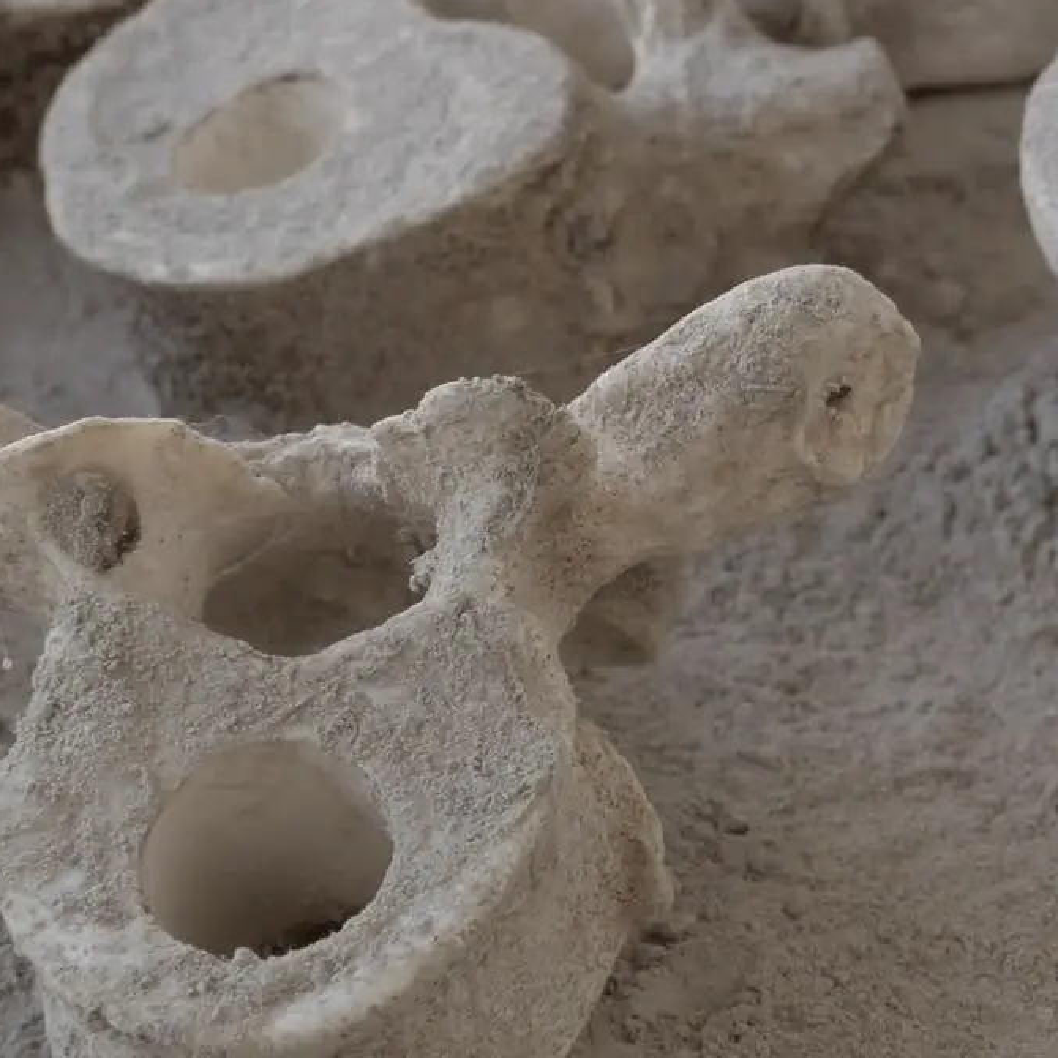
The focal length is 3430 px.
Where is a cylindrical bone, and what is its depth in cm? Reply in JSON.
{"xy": [333, 187], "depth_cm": 59.9}
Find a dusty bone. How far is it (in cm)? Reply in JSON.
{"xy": [390, 728], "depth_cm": 48.1}
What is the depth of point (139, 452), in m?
0.501
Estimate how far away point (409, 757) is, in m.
0.478
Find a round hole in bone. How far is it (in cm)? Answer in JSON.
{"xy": [262, 850], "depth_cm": 50.0}
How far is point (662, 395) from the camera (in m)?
0.511
